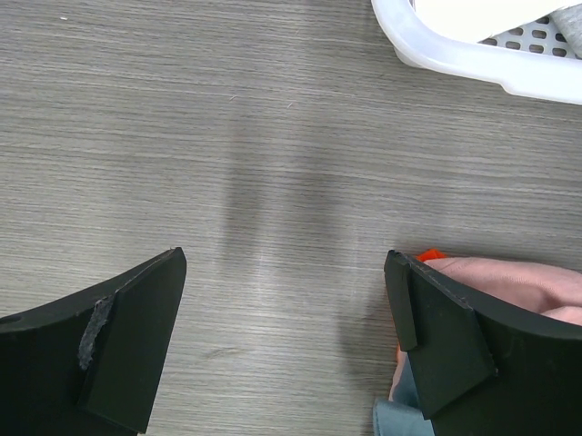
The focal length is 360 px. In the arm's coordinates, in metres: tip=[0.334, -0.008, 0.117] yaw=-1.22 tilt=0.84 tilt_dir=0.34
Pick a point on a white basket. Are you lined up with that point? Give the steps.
White basket: at (526, 73)
Going straight down, the gripper lands at: (287, 238)
Error right in the picture ≈ 0.097 m
Error up in the picture ≈ 0.077 m
Picture right, in the arm's axes = (cos(yaw), sin(yaw)) = (cos(-1.22), sin(-1.22)) = (0.344, -0.939)
Picture up, in the arm's axes = (-sin(yaw), cos(yaw)) = (0.939, 0.344)
Move = error right × picture right + error up × picture up = 0.097 × (0.344, -0.939) + 0.077 × (0.939, 0.344) = (0.106, -0.065) m
New position = tip + move = (0.334, -0.008) + (0.106, -0.065) = (0.440, -0.073) m
Length of the move = √(0.106² + (-0.065)²) = 0.124 m
Lined up (within 0.02 m)? 0.124 ≥ 0.02, so no
